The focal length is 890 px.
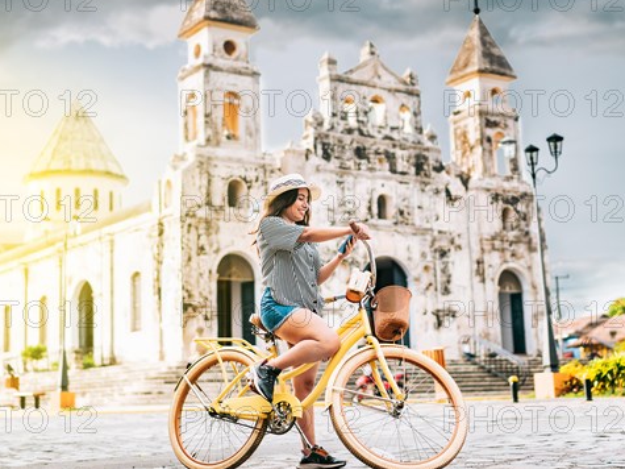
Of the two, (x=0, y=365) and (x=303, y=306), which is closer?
(x=303, y=306)

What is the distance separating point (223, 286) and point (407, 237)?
24.2ft

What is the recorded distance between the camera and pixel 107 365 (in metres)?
29.8

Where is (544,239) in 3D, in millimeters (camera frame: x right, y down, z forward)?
(9327, 185, 35847)

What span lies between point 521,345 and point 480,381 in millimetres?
6275

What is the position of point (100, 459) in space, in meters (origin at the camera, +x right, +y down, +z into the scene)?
(-1.66, 1.76, 6.96)

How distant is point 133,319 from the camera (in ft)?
96.9

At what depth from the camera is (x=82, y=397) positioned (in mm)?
25687

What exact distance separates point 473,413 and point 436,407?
9.39m

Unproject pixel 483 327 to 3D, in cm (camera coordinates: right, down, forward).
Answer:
(637, 346, 3314)

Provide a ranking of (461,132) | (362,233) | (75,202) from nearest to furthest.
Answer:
(362,233)
(461,132)
(75,202)

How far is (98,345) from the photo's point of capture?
103 ft

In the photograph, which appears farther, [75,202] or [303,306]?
[75,202]

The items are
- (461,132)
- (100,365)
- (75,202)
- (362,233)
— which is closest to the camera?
(362,233)

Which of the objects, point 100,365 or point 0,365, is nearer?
point 100,365

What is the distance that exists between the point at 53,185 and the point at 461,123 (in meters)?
20.8

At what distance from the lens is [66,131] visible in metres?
46.1

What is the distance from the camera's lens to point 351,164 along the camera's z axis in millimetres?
31259

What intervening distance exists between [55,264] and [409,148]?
46.5 ft

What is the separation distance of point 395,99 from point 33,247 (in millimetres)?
17702

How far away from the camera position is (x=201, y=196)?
27786 millimetres

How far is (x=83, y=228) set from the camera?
39.4 meters

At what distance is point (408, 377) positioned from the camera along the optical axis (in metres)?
4.99
